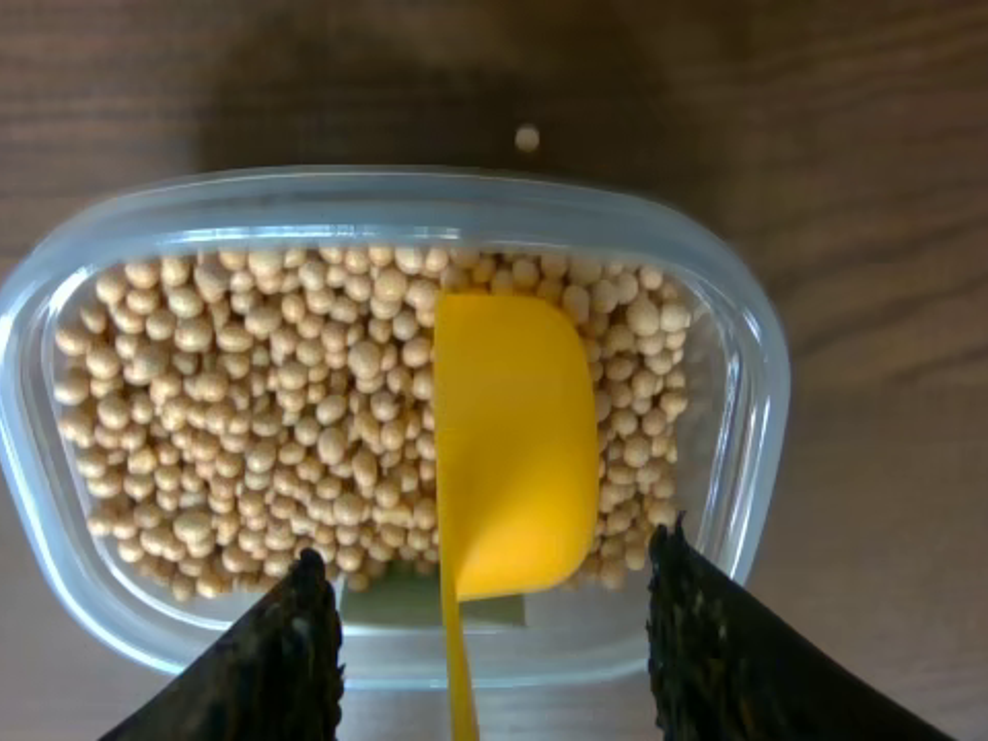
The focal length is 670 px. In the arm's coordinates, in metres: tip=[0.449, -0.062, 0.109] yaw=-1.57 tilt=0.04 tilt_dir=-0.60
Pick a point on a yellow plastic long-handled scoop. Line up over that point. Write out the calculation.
Yellow plastic long-handled scoop: at (513, 390)
Spot straight below the gripper: (469, 471)
Error right in the picture: about 0.008 m
Error up in the picture: about 0.014 m
Picture right, in the arm's axes = (cos(yaw), sin(yaw)) = (cos(-1.57), sin(-1.57)) = (0.001, -1.000)
Picture up, in the arm's axes = (-sin(yaw), cos(yaw)) = (1.000, 0.001)
Move = error right * picture right + error up * picture up = 0.008 * (0.001, -1.000) + 0.014 * (1.000, 0.001) = (0.014, -0.008) m
Goal = tip + move = (0.449, -0.062) + (0.014, -0.008) = (0.463, -0.070) m
Length of the move = sqrt(0.014^2 + (-0.008)^2) = 0.016 m
Lined up to begin with (within 0.02 m)? 0.016 < 0.02, so yes
